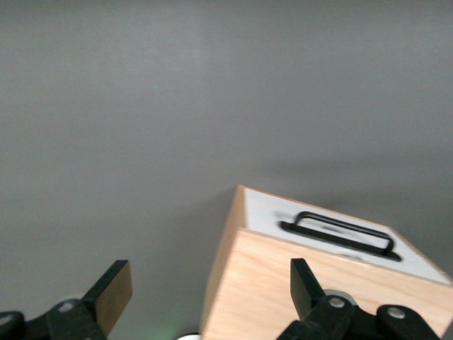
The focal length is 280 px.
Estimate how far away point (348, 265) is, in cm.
38.5
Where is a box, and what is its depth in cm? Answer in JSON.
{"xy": [249, 306], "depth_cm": 40.7}
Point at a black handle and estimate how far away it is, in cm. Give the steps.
Position in the image: (293, 227)
Endpoints: (339, 244), (345, 222)
Span in pixels = √((345 − 339)² + (244 − 222)²) = 23 px
Actual span ≈ 3.7 cm
Depth = focal length × actual span ÷ span in pixels = 280 × 3.7 ÷ 23 = 45.0 cm
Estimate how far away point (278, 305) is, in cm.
40.6
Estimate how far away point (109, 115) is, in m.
0.548
